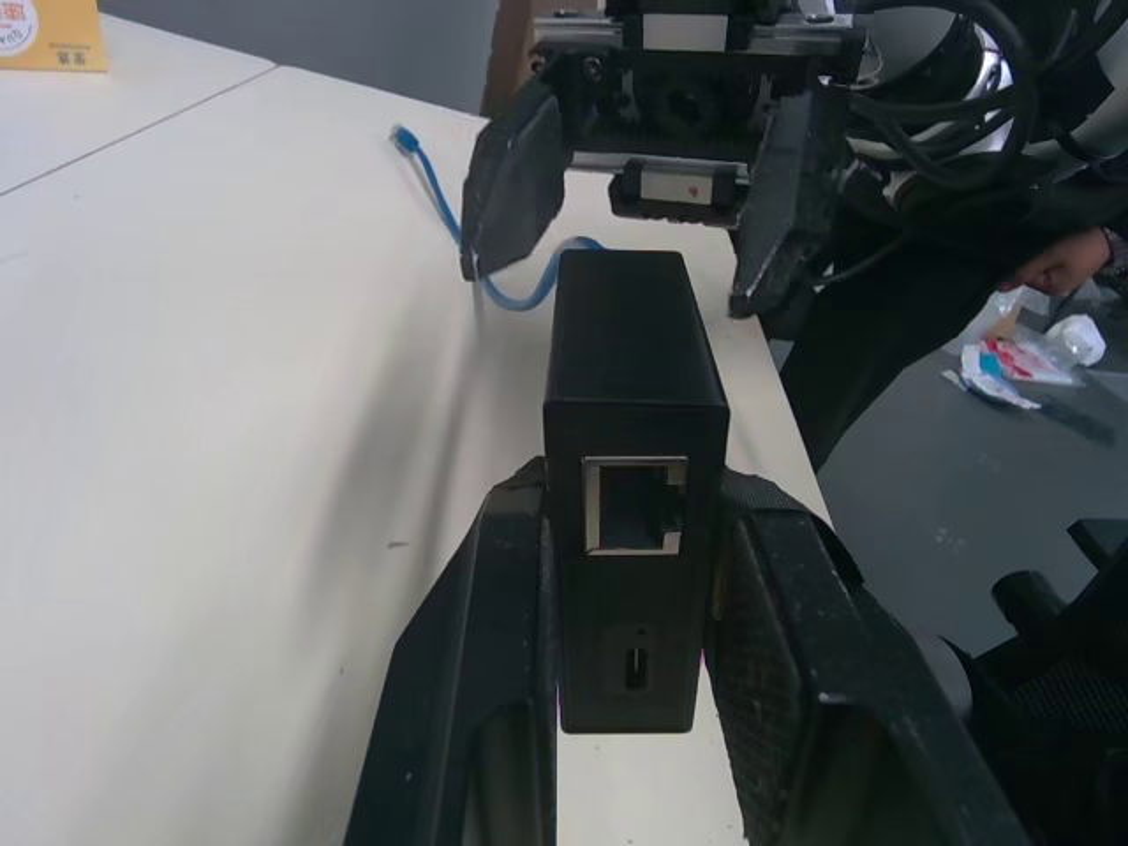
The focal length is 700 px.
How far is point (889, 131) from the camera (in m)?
0.28
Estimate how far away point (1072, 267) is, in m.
0.79
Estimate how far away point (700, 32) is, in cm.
15.7
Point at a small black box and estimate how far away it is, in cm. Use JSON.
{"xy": [635, 478], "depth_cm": 7.9}
